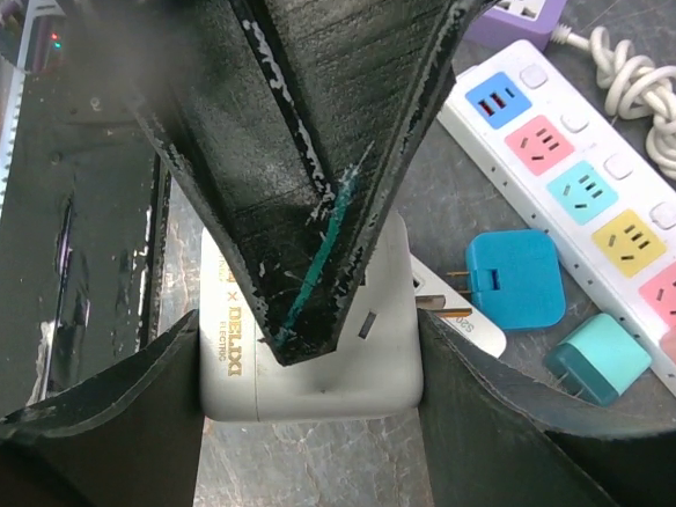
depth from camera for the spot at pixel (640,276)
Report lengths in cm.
Roughly 31.1 cm from the viewpoint.
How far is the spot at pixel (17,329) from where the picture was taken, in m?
0.335 m, roughly.
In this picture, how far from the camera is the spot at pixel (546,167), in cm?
Depth: 33.2 cm.
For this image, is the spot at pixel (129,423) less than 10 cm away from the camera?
yes
